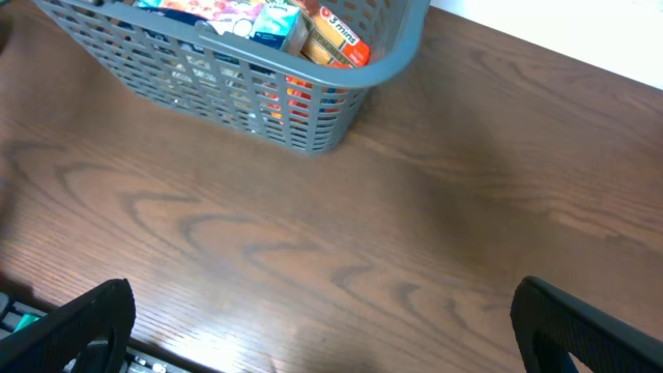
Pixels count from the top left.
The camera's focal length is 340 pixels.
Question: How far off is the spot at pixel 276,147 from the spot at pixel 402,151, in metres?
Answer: Around 0.209 m

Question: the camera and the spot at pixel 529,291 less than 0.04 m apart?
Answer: No

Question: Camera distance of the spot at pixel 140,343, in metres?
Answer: Around 0.443 m

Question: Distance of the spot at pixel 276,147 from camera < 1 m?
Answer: Yes

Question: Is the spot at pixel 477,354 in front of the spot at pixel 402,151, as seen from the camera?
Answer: Yes

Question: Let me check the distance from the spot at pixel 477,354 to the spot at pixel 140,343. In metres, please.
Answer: Around 0.464 m

